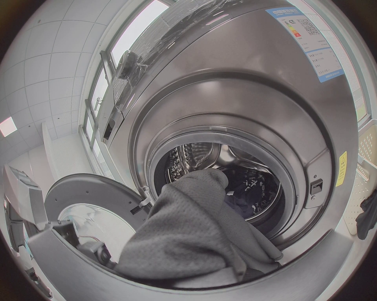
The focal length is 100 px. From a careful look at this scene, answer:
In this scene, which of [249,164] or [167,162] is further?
[249,164]

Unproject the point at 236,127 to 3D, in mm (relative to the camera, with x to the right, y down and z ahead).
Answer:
(60, -28, 120)

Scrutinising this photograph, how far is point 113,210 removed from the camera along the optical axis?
22.1 cm

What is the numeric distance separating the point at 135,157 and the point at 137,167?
3.4 cm

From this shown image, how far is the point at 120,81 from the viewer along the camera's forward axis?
168 mm

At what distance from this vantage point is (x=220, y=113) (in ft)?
0.41

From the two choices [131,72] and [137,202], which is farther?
[137,202]

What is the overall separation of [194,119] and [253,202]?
42.9 centimetres

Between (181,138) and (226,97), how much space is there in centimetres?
8.6

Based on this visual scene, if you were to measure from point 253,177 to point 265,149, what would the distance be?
1.369 ft

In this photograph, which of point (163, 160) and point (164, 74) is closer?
point (164, 74)

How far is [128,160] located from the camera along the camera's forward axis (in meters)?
0.27

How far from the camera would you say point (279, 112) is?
0.09 meters

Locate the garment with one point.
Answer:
(189, 230)

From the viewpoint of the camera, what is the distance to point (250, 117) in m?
0.11

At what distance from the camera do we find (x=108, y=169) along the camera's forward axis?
2130mm

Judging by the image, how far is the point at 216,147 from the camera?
0.43 metres

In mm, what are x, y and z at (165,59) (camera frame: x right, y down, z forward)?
(-33, -130, 115)
